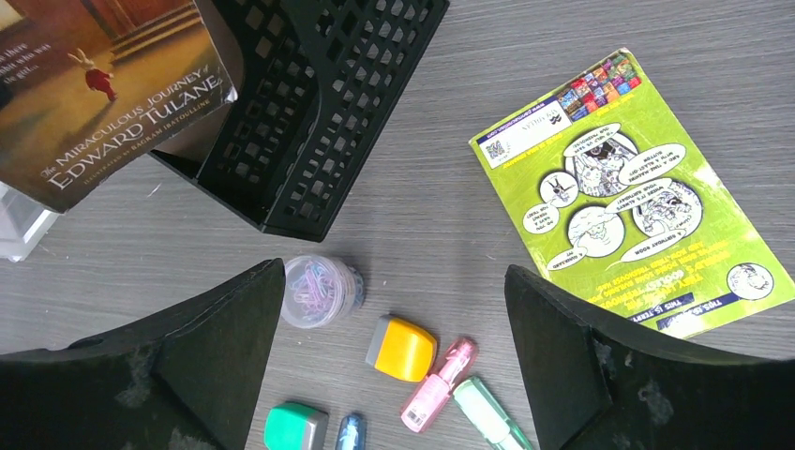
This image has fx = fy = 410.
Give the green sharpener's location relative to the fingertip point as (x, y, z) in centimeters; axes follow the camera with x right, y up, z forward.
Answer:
(-8.7, -15.6, 20.3)
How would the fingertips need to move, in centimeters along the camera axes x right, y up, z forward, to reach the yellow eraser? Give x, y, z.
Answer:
(0.5, -8.5, 17.8)
